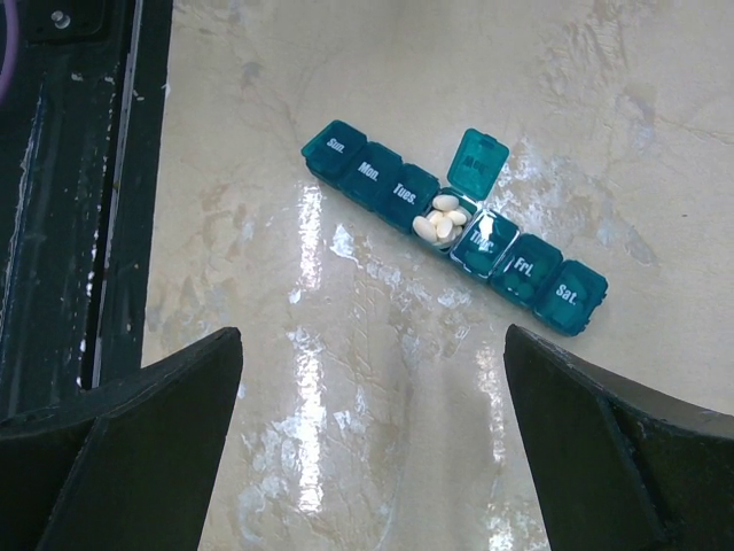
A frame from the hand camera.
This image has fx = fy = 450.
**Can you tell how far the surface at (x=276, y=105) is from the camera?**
337 mm

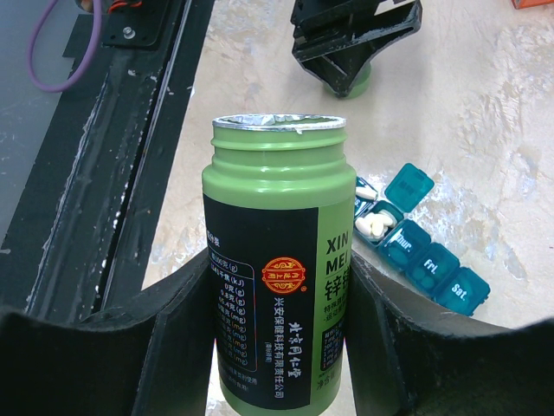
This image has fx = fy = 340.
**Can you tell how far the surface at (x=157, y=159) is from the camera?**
361 mm

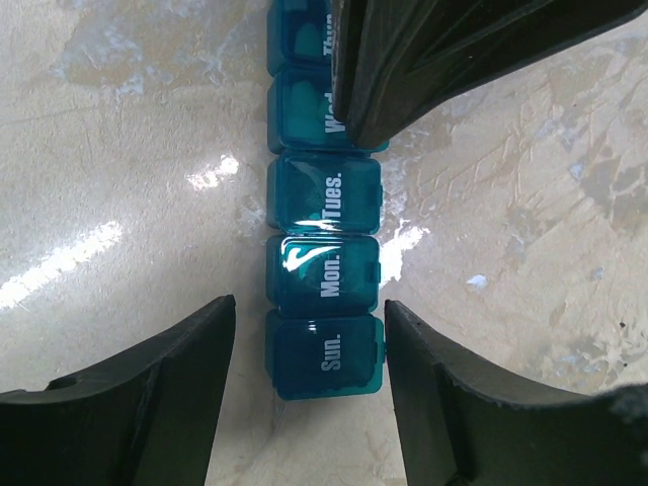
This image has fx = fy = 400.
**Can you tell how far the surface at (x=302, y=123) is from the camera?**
136 mm

